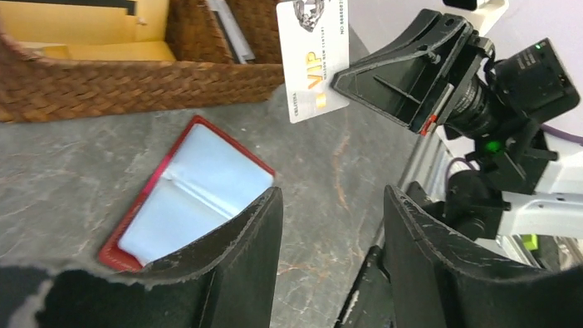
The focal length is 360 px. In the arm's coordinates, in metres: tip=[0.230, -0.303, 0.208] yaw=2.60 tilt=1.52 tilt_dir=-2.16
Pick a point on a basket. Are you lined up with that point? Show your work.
Basket: pixel (36, 88)
Spot straight below the gripper: (153, 289)
Error right in the picture ≈ -0.118 m
Error up in the picture ≈ 0.089 m
Picture right, in the arm's axes = (cos(yaw), sin(yaw)) = (cos(2.60), sin(2.60)) = (-0.857, 0.516)
Picture up, in the arm's axes = (-sin(yaw), cos(yaw)) = (-0.516, -0.857)
Move = error right × picture right + error up × picture up = -0.118 × (-0.857, 0.516) + 0.089 × (-0.516, -0.857) = (0.055, -0.137) m
Goal = tip + move = (0.230, -0.303) + (0.055, -0.137) = (0.285, -0.440) m
Distance to move = √(0.055² + (-0.137)²) = 0.148 m
Lined up (within 0.02 m)? 0.148 ≥ 0.02, so no
